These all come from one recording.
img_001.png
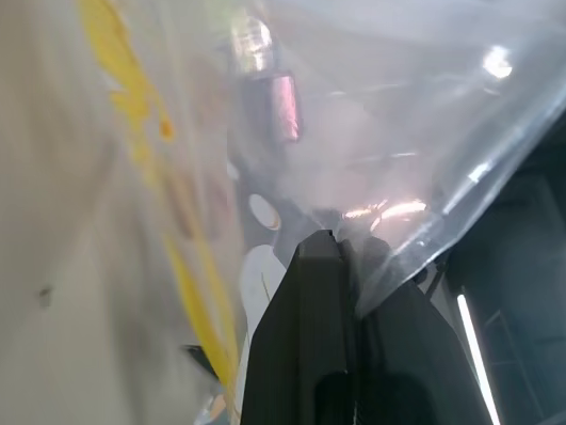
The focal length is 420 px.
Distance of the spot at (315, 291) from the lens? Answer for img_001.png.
The depth is 0.070 m.
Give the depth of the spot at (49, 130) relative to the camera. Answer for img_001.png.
0.187 m, roughly.
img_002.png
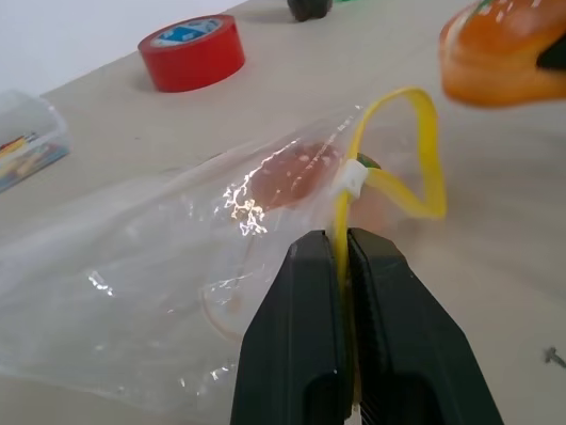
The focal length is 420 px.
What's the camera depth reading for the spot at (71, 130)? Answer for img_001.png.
Depth: 0.204 m.
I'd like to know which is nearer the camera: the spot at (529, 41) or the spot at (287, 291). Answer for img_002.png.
The spot at (287, 291) is nearer.
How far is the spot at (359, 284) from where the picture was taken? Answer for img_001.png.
Close to 0.074 m.
